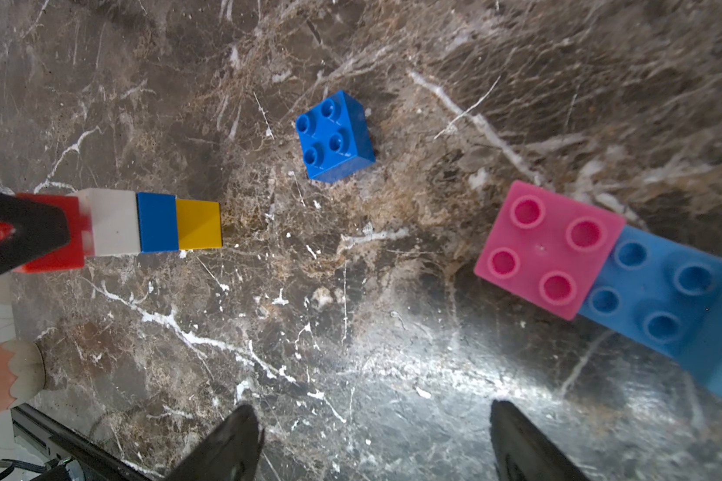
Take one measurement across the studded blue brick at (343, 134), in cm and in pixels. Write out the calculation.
True size ≈ 3.5 cm
Edges: (300, 144), (367, 129)
Size in the image = √((367 - 300)² + (144 - 129)²) = 69 px
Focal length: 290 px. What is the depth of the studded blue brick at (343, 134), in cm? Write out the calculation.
Distance from the camera = focal length · true size / size in the image = 290 · 3.5 / 69 = 14.7 cm
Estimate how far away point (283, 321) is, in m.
0.198
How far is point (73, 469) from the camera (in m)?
0.360
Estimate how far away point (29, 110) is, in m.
0.378
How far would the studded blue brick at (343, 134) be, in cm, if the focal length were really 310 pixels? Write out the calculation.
Distance from the camera = focal length · true size / size in the image = 310 · 3.5 / 69 = 15.7 cm
